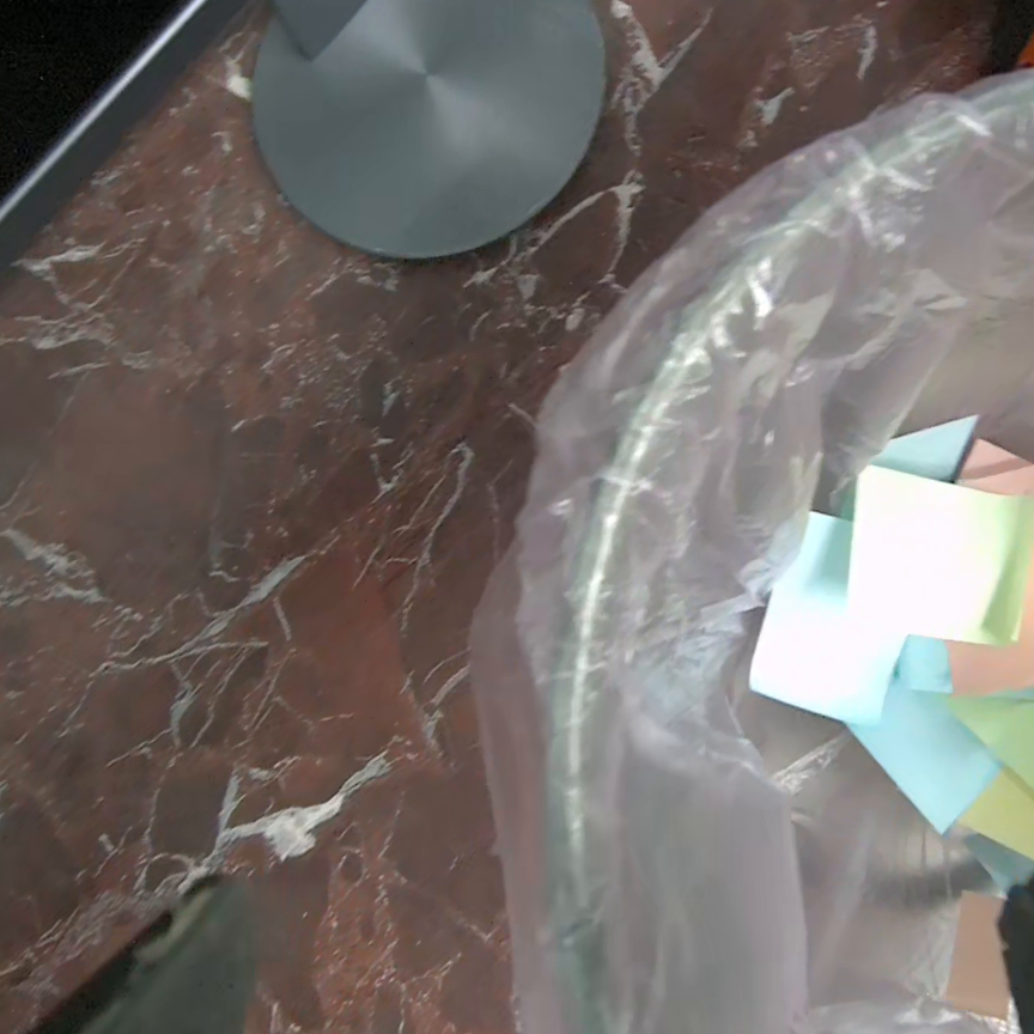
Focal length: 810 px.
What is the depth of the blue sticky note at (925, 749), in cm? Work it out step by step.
Physical size ≈ 3.1 cm
Endpoints: (892, 778), (959, 720)
Apparent size = √((959 − 892)² + (778 − 720)²) = 89 px
Distance from the camera = focal length × physical size / apparent size = 810 × 3.1 / 89 = 28.2 cm
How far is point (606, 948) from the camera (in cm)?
12.6
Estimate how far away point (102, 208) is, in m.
0.457
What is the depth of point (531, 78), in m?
0.444
